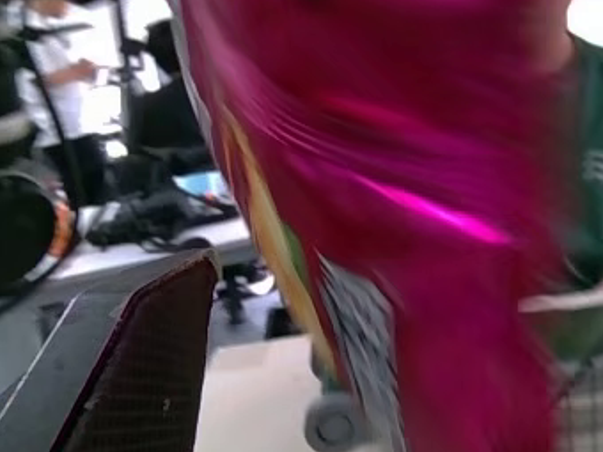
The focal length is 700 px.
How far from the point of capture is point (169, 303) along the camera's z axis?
0.085 m

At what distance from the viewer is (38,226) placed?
372mm

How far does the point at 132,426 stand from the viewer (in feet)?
0.241

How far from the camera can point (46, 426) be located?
65 mm

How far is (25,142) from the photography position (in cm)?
37.2

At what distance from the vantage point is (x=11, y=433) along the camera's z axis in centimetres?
6.5

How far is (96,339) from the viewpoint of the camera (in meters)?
0.073
